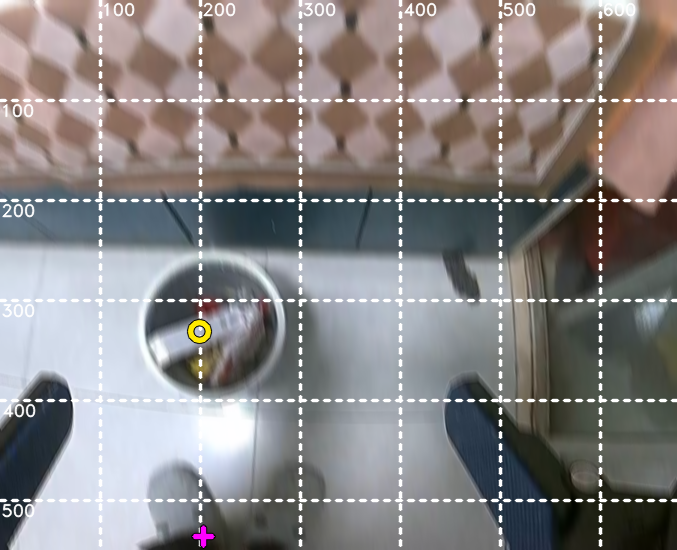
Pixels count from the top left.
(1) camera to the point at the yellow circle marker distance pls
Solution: approximately 76.2 centimeters
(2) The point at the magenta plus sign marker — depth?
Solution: approximately 77.0 centimeters
